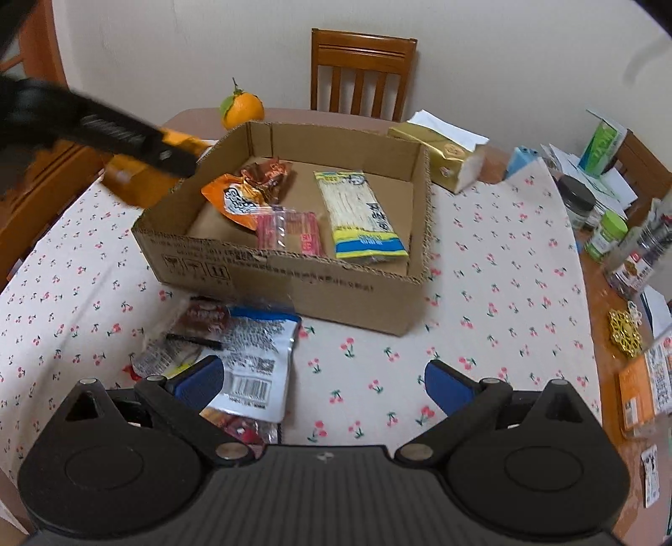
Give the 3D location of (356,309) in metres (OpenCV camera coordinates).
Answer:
(0.024, 0.017, 0.252)

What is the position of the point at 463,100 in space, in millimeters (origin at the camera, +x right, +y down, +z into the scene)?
(541, -741, 986)

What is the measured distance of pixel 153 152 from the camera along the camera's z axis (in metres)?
0.129

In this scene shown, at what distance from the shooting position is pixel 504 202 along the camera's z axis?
0.416 metres

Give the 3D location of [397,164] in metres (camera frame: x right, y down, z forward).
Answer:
(0.096, -0.169, 0.397)

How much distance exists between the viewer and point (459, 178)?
0.392 meters

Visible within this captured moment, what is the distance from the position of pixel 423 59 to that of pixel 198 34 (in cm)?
95.2

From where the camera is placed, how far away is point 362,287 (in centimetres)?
22.7

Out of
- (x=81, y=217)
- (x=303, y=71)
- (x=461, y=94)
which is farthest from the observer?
(x=303, y=71)

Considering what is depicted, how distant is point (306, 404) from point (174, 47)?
5.158 feet

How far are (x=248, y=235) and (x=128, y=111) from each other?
67.42 inches

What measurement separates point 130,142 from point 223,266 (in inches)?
5.40

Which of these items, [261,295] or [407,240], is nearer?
[261,295]

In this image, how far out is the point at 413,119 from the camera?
44.8 centimetres

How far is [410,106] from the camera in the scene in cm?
107.6

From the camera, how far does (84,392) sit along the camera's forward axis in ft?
0.221

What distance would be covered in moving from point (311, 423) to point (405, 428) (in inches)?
2.91

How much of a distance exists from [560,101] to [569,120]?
98mm

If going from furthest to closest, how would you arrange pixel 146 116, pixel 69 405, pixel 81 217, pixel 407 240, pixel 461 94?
1. pixel 146 116
2. pixel 461 94
3. pixel 81 217
4. pixel 407 240
5. pixel 69 405

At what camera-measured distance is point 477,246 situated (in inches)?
13.85

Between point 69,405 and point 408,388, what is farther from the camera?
point 408,388

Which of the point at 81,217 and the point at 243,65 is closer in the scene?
the point at 81,217

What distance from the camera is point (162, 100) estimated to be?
1231mm
